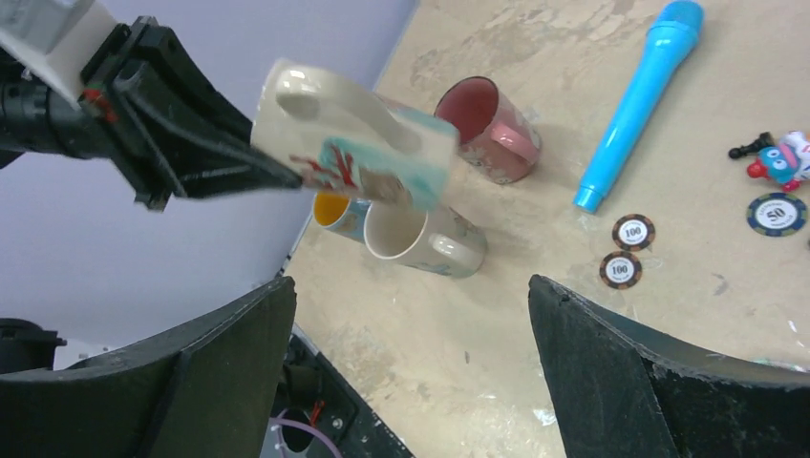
<question>Whats the length of the pink mug</question>
<answer>It comes to about 5.4 in.</answer>
<question>What's the actual width across the pink mug?</question>
<answer>It measures about 3.1 in.</answer>
<question>How much distance separates the camera from the pink mug?</question>
<answer>Roughly 17.3 in.</answer>
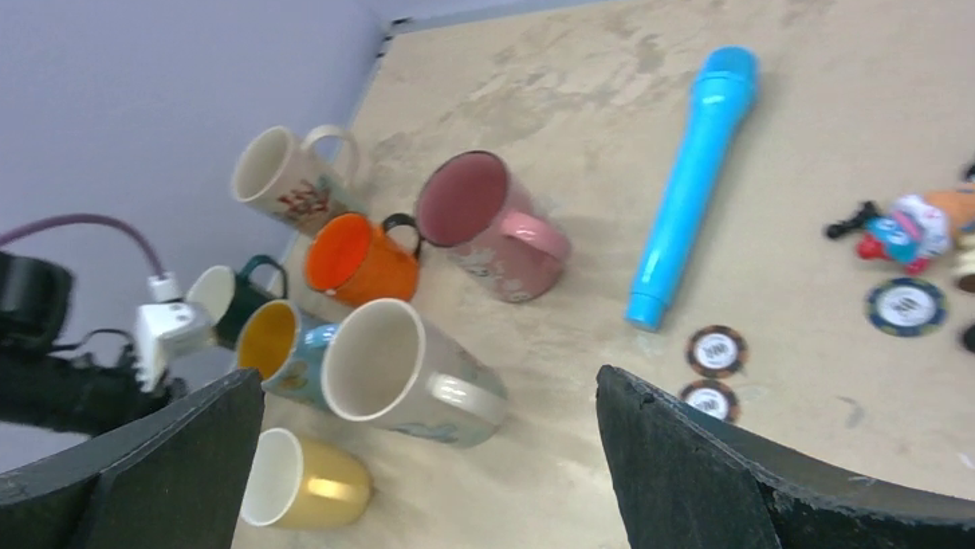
<question>Whats the length of the mug seen at column 476, row 218</question>
<answer>It comes to about 5.4 in.</answer>
<question>What's the actual width across the mug seen at column 476, row 218?</question>
<answer>It measures about 3.0 in.</answer>
<question>How much distance separates the camera from the handle seen at column 525, row 227?</question>
<answer>Roughly 16.6 in.</answer>
